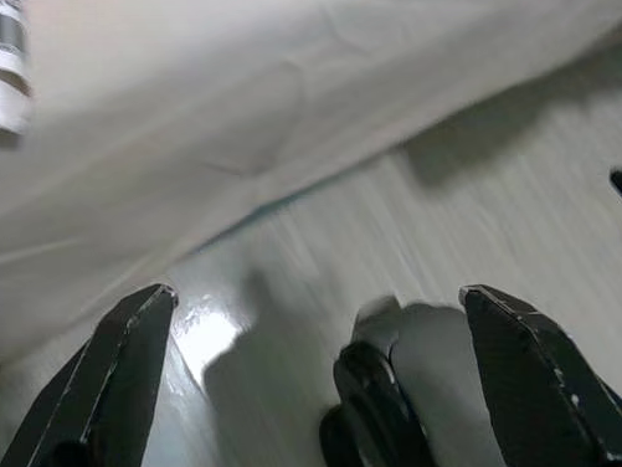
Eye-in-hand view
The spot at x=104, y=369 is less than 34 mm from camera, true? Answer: No
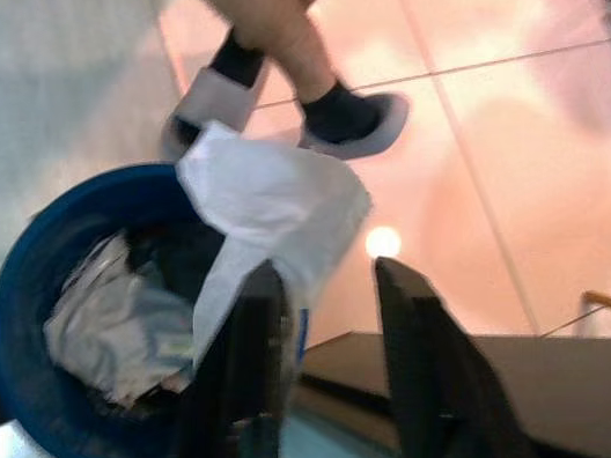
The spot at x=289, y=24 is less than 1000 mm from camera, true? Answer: Yes
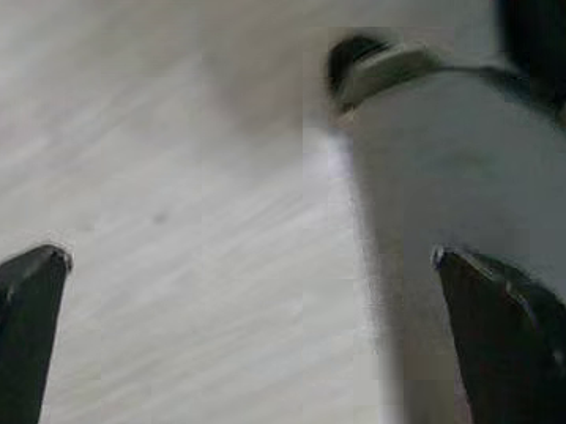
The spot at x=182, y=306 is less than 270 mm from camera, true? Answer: No
